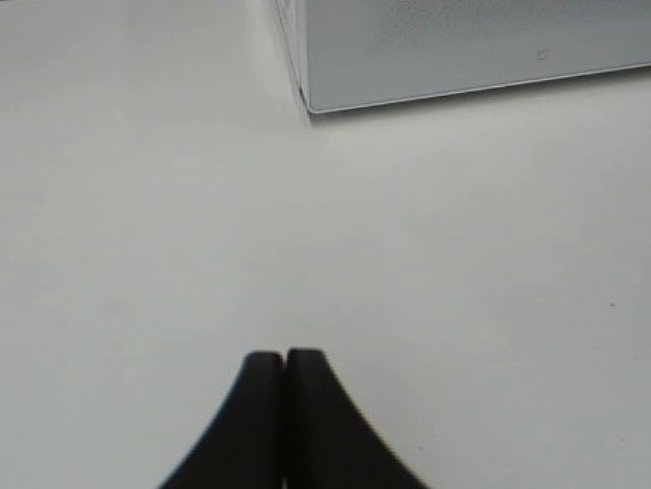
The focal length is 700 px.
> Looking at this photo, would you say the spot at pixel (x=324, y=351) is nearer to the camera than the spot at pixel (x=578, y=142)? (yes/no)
yes
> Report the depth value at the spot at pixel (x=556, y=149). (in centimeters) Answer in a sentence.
The spot at pixel (x=556, y=149) sits about 49.6 cm away.
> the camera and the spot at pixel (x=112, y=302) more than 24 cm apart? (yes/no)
yes
